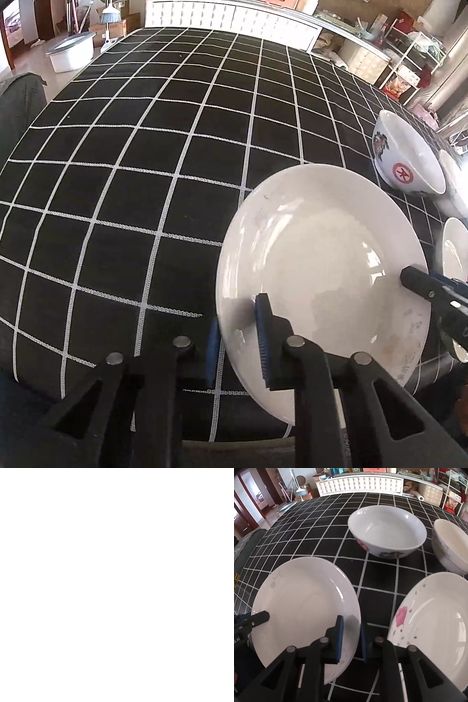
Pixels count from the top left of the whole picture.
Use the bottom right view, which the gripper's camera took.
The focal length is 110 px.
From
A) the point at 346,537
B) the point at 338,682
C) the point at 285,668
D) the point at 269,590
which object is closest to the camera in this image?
the point at 285,668

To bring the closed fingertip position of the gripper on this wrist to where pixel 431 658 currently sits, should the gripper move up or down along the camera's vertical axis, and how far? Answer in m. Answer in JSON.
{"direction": "down", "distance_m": 0.047}

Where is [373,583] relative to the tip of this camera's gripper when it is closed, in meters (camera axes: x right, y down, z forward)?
(0.029, -0.045, 0.019)

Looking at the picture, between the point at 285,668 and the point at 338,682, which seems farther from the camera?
the point at 338,682

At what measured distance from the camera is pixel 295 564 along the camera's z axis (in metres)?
0.145

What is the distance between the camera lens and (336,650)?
0.066m

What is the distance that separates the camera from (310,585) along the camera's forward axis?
14.6 centimetres

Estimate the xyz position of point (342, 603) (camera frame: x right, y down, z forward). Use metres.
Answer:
(-0.010, 0.022, 0.124)

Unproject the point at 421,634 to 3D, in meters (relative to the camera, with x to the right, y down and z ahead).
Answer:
(0.086, 0.060, 0.103)

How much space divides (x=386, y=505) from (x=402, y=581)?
13.1 cm

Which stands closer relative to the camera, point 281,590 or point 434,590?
point 434,590

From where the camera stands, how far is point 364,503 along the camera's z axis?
0.255m

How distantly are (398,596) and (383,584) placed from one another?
0.082 ft

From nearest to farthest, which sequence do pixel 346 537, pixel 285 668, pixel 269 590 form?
pixel 285 668 → pixel 269 590 → pixel 346 537

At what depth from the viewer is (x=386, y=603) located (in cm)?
13.2

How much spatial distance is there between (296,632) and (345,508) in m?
0.308

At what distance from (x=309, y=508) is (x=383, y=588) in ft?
1.195

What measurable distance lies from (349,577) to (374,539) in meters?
0.072

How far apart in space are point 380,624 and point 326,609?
69 mm

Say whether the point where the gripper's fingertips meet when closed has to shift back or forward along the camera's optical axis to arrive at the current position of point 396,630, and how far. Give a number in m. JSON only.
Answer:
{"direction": "back", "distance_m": 0.033}

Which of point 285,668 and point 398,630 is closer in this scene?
point 285,668

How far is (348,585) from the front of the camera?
11.8 cm

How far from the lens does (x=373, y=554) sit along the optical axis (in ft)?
0.444

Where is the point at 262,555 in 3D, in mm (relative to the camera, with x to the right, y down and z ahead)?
(-251, -89, 230)

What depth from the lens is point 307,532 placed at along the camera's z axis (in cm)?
22.4

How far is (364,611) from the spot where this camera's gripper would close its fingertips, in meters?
0.019

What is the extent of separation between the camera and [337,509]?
0.836 feet
